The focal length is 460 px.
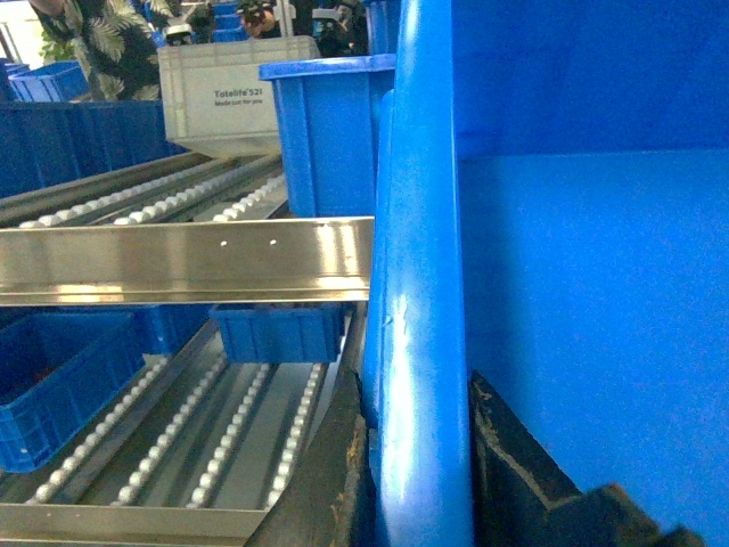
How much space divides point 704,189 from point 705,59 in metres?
0.071

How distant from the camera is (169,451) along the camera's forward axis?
3.352 feet

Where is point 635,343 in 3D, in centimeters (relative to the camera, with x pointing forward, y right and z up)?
(24.3, 13.7, -3.2)

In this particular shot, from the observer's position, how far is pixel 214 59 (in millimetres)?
1068

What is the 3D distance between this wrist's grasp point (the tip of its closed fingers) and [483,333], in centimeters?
13.0

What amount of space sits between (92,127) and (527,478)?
1226 mm

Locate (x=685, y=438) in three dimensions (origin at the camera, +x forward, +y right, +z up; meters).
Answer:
(0.214, 0.144, -0.072)

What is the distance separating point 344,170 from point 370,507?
45.7 cm

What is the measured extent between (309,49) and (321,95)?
0.713 m

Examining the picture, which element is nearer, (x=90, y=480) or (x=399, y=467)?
(x=399, y=467)

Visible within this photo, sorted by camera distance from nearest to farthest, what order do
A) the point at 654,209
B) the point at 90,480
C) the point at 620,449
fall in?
the point at 620,449 < the point at 654,209 < the point at 90,480

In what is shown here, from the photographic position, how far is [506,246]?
0.879 ft

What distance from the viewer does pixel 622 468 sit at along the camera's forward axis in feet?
0.698

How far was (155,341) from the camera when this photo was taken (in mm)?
1362

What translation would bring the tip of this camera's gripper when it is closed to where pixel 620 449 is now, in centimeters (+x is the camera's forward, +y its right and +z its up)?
(11.9, 10.8, -5.7)

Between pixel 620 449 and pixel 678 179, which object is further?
pixel 678 179

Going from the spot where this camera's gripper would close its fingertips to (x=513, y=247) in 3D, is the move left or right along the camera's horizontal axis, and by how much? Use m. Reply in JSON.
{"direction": "right", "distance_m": 0.071}

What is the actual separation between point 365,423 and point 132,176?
1.116 meters

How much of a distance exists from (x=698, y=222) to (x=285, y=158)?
402mm

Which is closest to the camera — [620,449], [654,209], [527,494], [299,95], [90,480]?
[527,494]

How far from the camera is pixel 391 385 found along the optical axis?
8.2 centimetres

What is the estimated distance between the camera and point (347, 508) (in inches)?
2.52

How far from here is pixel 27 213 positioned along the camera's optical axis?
2.463ft

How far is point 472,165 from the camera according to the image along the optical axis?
28.7 centimetres

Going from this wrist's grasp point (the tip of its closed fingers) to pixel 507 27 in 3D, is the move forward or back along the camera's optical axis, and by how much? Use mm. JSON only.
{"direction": "forward", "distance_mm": 108}

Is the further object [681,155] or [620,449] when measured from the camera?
[681,155]

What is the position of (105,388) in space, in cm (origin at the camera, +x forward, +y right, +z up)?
(117.0, -69.2, -26.8)
